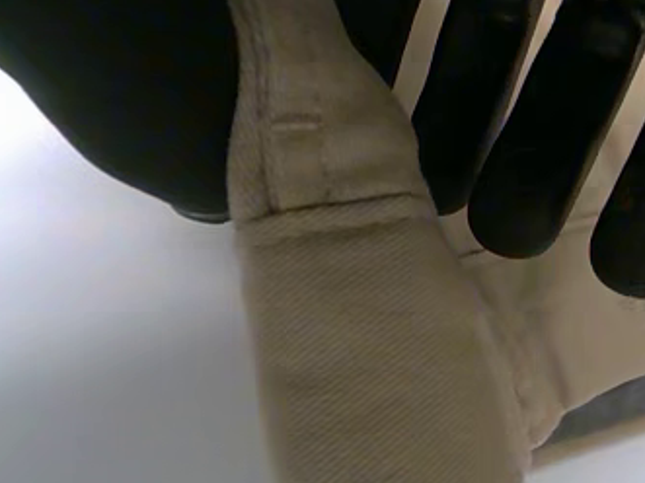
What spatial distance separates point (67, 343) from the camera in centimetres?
15.7

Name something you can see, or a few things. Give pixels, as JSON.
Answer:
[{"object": "waistband", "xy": [363, 378]}]

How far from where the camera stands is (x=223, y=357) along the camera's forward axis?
0.537 ft

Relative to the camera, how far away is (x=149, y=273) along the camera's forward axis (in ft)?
0.54

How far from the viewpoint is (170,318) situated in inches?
6.43

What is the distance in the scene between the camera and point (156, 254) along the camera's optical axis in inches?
6.59

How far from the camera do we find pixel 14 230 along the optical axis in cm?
16.2

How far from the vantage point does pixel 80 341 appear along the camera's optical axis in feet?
0.52

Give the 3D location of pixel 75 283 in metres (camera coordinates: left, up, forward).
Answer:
(0.050, -0.009, 0.161)

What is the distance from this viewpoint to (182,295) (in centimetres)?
16.6

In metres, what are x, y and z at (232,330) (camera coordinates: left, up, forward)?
(0.019, -0.019, 0.166)
